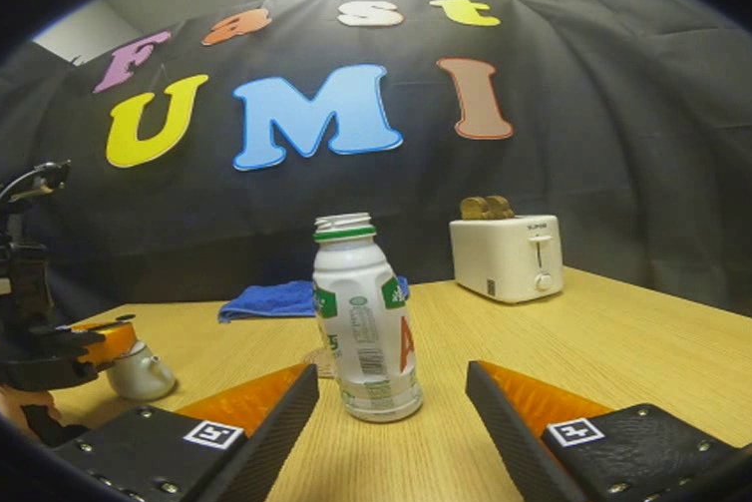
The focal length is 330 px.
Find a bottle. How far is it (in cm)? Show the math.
Position in the image: (362, 312)
Endpoints: (320, 327), (406, 308)
Size in pixels = √((406 - 320)² + (327 - 308)²) = 88 px
Real size ≈ 5.5 cm
Distance from the camera = focal length × real size / size in pixels = 330 × 5.5 / 88 = 20.6 cm
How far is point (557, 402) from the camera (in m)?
0.10
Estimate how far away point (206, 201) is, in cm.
64.2
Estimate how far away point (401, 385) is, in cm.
21.2
